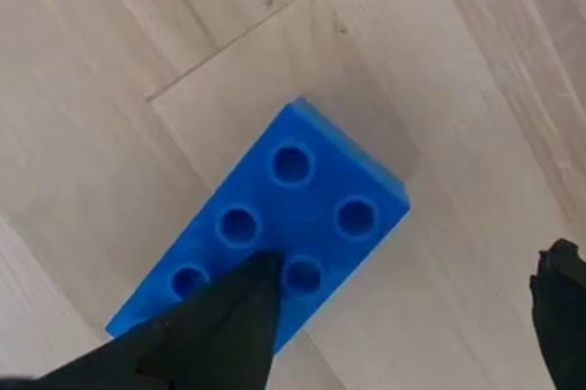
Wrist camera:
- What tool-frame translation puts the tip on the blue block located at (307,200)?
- left: 1.9 centimeters; up: 1.6 centimeters; back: 0.1 centimeters
